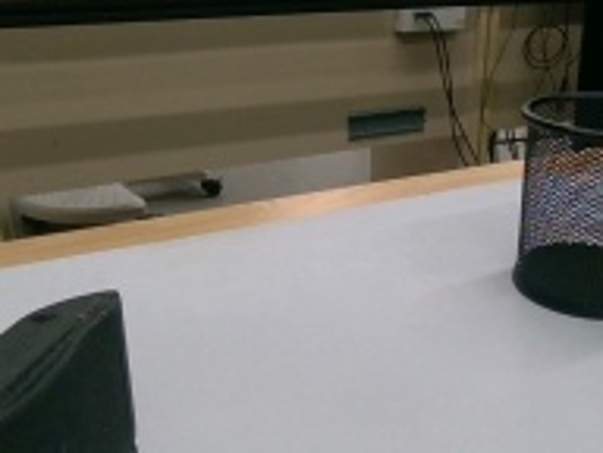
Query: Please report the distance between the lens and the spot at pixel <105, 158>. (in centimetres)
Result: around 147.3 cm
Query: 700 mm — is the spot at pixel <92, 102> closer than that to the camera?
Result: nope
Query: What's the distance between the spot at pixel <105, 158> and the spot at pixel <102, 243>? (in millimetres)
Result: around 1020 mm
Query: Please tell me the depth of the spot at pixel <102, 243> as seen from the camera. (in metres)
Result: around 0.499 m
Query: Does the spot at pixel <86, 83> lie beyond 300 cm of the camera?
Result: nope
